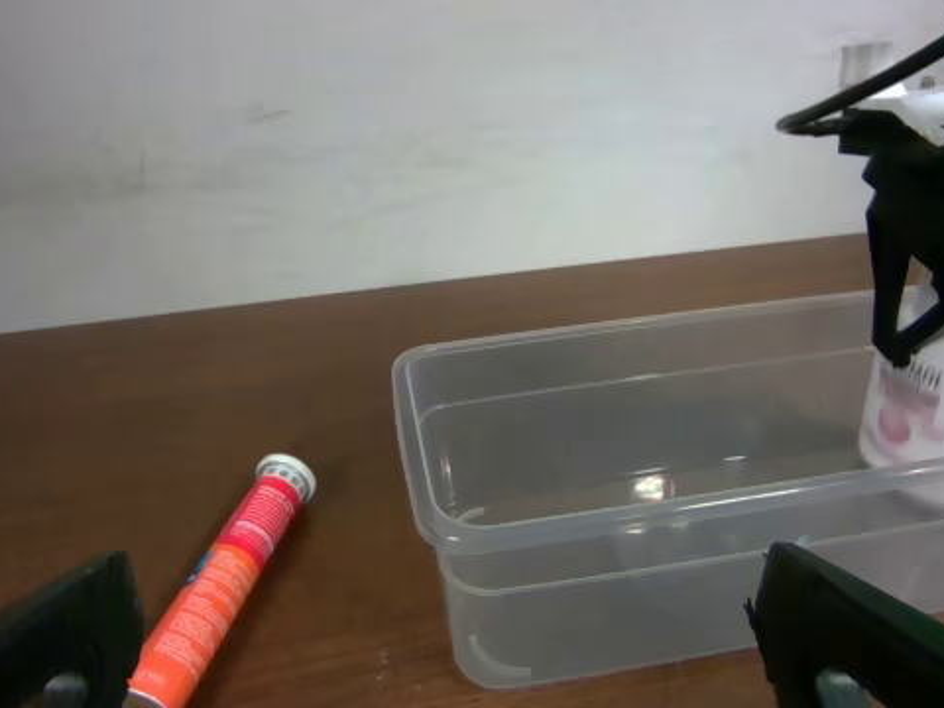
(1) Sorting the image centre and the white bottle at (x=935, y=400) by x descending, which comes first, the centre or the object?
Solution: The object
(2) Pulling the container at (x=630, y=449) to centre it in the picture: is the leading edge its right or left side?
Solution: Left
